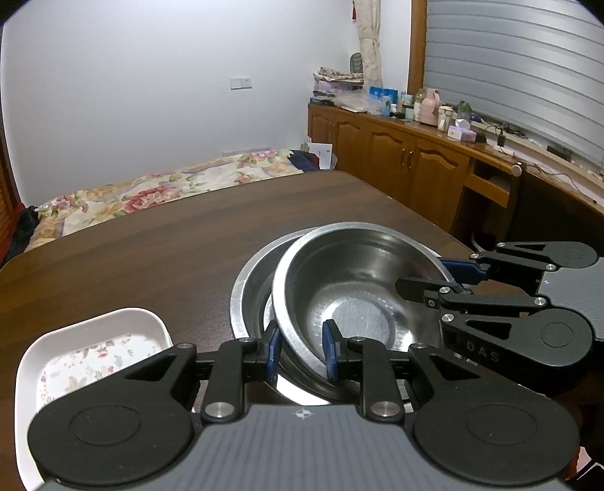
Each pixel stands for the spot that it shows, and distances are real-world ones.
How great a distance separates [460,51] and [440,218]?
1.129 metres

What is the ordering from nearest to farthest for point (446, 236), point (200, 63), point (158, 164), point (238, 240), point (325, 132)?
point (238, 240) → point (446, 236) → point (200, 63) → point (158, 164) → point (325, 132)

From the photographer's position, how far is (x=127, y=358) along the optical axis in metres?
0.169

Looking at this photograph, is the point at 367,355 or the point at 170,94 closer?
the point at 367,355

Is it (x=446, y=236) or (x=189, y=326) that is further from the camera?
(x=446, y=236)

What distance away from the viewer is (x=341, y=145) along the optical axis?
1834 millimetres

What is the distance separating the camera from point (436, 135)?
1.163m

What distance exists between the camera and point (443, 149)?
1139mm

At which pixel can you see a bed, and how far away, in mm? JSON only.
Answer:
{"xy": [151, 193], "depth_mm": 1049}

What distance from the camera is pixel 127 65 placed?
4.011 feet

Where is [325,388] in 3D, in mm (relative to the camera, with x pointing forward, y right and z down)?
(123, 9, 59)

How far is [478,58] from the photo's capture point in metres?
1.084

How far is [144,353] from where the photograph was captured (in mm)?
176

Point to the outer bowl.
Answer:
(249, 287)

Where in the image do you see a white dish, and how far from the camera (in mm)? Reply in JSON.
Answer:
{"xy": [94, 348], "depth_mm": 170}

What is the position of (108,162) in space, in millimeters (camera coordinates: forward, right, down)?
(1535, -1394, -706)

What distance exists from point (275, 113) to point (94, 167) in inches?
56.67

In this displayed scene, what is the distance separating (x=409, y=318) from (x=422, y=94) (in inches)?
68.71

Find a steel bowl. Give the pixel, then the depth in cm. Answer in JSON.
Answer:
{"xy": [362, 298], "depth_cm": 20.5}

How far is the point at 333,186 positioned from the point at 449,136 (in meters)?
1.102

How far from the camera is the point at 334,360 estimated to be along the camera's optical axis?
0.101 metres

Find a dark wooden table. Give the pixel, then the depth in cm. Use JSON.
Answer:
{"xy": [159, 242], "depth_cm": 31.3}
